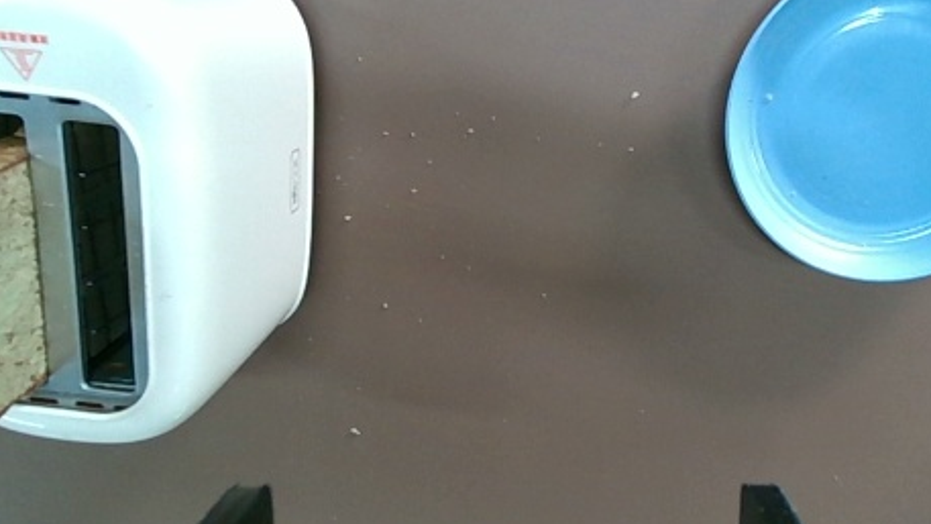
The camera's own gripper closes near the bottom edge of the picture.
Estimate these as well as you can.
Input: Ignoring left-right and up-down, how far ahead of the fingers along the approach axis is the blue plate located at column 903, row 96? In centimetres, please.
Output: 31.5 centimetres more.
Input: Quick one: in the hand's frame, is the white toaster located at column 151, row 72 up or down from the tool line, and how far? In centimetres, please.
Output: It's 10.1 centimetres up in the gripper's frame.
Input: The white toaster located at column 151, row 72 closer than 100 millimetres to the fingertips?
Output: No.
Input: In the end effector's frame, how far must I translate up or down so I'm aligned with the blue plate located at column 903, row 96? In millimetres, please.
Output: Shift 98 millimetres up.
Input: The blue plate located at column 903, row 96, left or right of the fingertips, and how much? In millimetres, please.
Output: 215 millimetres right, approximately.
